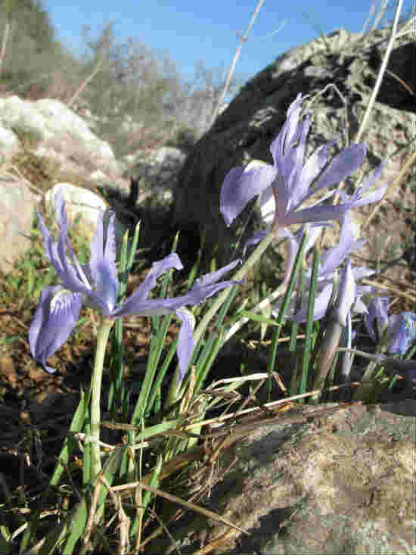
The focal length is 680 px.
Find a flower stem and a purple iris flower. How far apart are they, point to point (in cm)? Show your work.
Flower stem: at (96, 395), depth ≈ 27.3 cm
Purple iris flower: at (106, 291), depth ≈ 26.5 cm
Offset in the image plane ≈ 4.2 cm
Depth offset = 27.3 − 26.5 = 0.8 cm
Straight-line distance = √(offset in the image plane² + depth offset²) = √(4.2² + 0.8²) = 4.3 cm
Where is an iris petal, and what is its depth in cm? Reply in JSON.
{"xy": [53, 322], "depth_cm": 24.3}
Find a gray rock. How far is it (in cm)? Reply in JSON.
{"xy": [82, 209], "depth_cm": 81.2}
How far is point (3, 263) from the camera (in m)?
0.644
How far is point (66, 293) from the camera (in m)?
0.252
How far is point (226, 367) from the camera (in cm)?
52.4
